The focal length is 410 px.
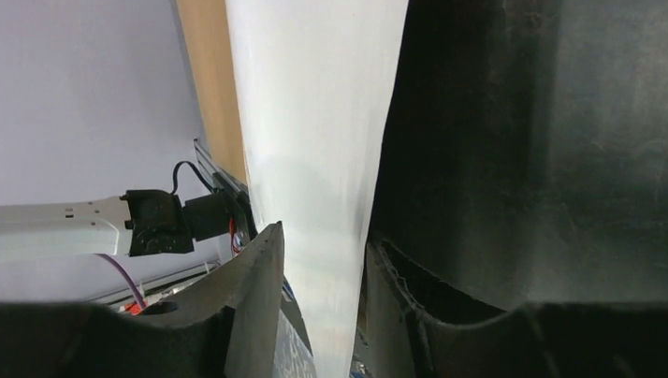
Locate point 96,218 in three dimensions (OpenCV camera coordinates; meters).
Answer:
(-0.292, 0.036, 0.490)

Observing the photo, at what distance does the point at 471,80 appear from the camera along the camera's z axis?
140 millimetres

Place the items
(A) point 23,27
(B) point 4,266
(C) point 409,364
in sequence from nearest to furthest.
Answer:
(C) point 409,364
(A) point 23,27
(B) point 4,266

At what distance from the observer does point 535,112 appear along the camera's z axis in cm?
12.1

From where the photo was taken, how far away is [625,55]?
0.096 metres

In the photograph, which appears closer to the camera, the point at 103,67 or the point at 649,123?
the point at 649,123

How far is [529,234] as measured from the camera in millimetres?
135

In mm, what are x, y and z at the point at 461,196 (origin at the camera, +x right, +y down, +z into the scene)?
(50, 3, 159)

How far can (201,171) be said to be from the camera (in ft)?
2.740

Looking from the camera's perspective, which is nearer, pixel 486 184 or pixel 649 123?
pixel 649 123

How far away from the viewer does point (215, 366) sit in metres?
0.062

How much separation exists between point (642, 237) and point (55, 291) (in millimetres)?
1001

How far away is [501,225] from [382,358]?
0.069 meters

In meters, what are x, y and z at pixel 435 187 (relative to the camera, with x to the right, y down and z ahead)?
(0.043, -0.001, 0.172)

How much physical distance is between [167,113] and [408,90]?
750 millimetres

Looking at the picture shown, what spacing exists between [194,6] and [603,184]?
51.5cm

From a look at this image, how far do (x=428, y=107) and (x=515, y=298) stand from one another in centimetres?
7.9

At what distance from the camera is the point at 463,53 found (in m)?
0.140

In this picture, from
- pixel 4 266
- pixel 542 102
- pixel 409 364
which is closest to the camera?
pixel 409 364

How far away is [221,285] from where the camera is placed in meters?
0.087

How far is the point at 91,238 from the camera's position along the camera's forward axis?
482 mm

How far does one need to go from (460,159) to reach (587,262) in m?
0.055

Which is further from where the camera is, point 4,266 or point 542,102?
point 4,266
